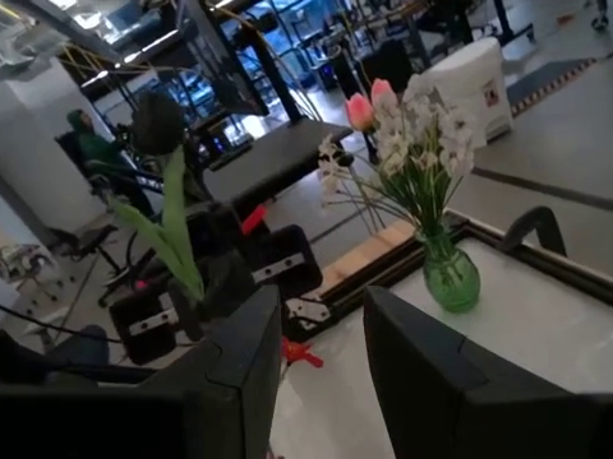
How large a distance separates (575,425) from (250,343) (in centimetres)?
4.8

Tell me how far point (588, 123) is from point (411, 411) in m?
3.137

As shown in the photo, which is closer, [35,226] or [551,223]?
[551,223]

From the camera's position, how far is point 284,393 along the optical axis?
0.634m

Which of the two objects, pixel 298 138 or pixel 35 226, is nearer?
pixel 298 138

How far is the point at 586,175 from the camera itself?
2202mm

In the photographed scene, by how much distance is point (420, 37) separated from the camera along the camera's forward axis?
470.3cm

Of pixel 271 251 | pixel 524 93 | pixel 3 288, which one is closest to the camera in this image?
pixel 271 251

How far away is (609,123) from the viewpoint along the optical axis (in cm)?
250.9

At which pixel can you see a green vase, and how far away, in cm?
(450,276), 58.4 cm

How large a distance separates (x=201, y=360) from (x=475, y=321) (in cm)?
58.4

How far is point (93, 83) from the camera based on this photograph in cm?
467.0

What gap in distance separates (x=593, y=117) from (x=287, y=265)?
9.788 feet

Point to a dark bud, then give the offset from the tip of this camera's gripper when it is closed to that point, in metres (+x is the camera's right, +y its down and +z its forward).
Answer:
(157, 121), offset (-0.116, -0.099, 0.194)

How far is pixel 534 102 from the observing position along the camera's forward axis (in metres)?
3.214

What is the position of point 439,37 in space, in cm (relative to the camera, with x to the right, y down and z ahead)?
(148.1, -214.4, 470.2)

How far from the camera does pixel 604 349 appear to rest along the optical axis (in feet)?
1.536

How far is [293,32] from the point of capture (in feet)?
14.929

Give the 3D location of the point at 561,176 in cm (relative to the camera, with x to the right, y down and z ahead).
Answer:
(136.8, -28.5, 229.4)
